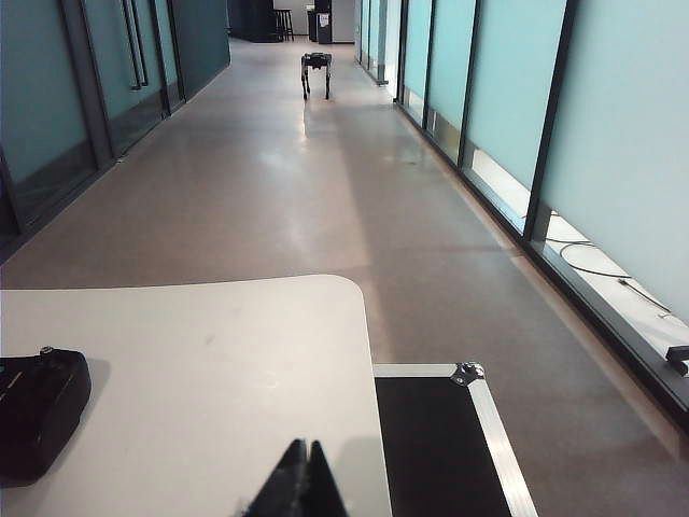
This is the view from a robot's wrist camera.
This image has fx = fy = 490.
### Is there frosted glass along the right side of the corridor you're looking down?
Yes, there is.

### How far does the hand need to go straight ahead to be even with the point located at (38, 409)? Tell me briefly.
0.176 meters from the fingertips.

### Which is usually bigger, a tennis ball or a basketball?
A basketball.

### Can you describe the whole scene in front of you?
I'm looking down a long indoor corridor with a smooth, shiny floor and frosted glass panels in dark frames along the sides. A dark legged robot stands further down the corridor. Close to me is a pale tabletop with a black object on it, next to a black case with silver edging.

